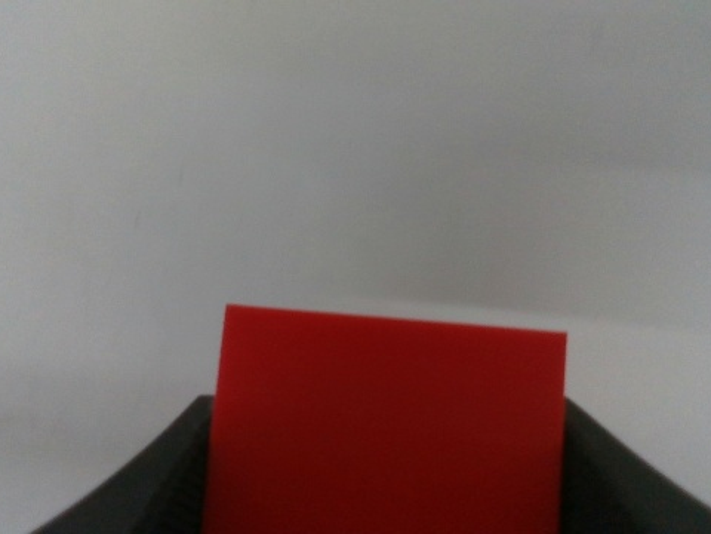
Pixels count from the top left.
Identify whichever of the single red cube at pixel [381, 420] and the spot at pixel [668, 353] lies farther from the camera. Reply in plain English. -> the spot at pixel [668, 353]
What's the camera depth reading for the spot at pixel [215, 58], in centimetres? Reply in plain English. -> Close to 22.1cm.
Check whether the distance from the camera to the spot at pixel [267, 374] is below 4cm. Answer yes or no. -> no
